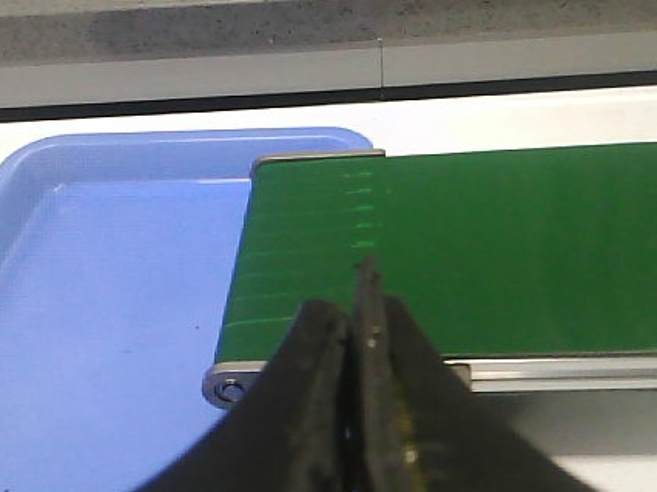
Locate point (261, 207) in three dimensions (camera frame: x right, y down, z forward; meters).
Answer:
(-0.037, -0.021, 0.416)

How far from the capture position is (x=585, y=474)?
35.9cm

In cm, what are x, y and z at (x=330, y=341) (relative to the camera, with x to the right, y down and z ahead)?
(0.0, 1.3, 10.3)

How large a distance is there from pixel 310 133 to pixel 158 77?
0.161 meters

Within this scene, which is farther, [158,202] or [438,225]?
[158,202]

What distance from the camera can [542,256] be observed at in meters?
0.367

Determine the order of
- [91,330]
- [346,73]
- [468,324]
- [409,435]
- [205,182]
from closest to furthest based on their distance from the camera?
[409,435] → [468,324] → [91,330] → [205,182] → [346,73]

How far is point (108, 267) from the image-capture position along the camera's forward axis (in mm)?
489

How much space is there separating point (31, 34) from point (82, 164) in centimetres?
12.6

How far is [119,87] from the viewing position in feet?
2.040

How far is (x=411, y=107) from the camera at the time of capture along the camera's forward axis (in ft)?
1.985

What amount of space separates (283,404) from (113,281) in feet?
1.354

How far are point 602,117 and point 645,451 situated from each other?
28.7cm

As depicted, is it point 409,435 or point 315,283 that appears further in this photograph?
point 315,283

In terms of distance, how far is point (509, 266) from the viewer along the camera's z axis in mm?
365

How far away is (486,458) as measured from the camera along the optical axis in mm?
75

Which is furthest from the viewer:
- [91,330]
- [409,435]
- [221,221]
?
[221,221]

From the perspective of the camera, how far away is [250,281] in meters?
0.375

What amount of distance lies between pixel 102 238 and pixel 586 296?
1.038ft

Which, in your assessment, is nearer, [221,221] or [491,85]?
[221,221]

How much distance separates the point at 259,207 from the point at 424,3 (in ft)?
0.786

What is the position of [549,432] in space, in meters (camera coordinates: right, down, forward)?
(0.107, 0.090, 0.376)

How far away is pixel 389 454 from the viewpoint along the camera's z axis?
7.9 cm
